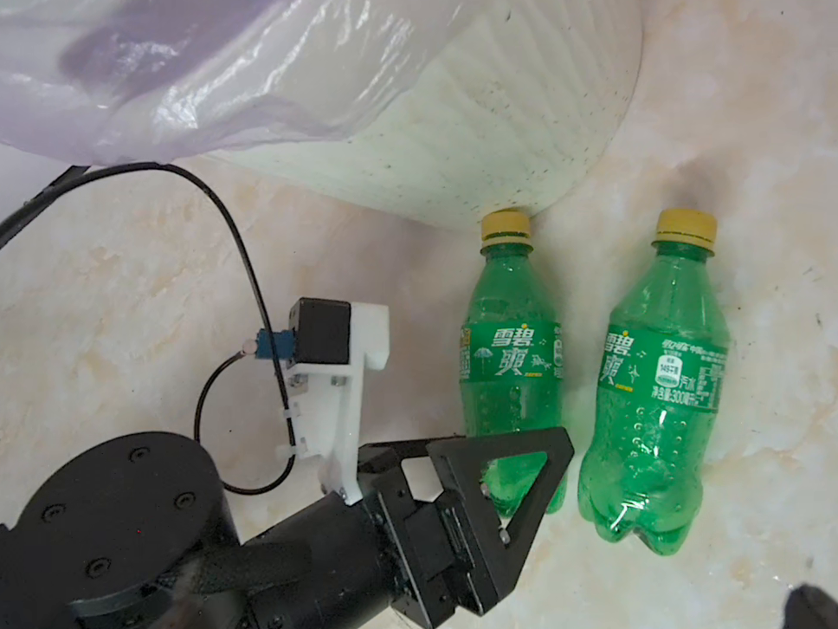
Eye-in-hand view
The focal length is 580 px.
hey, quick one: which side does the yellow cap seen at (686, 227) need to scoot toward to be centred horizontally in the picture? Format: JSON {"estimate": "left"}
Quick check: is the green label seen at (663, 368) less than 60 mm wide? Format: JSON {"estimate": true}
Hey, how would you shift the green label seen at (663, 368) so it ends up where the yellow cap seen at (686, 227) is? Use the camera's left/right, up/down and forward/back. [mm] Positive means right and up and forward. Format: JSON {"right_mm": 17, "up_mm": 65, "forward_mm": 19}
